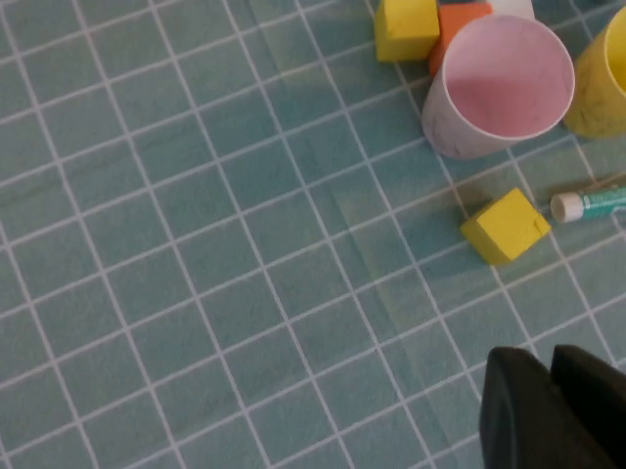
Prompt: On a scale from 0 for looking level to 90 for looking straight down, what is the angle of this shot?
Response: 80 degrees.

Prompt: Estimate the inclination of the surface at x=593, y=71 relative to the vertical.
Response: 4 degrees.

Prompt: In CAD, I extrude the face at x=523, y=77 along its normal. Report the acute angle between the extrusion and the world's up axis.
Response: 81 degrees.

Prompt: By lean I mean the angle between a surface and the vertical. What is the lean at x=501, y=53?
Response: 10 degrees.

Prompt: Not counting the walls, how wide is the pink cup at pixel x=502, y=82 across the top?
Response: 68 mm.

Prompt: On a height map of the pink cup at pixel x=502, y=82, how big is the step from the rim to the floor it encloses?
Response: 81 mm.

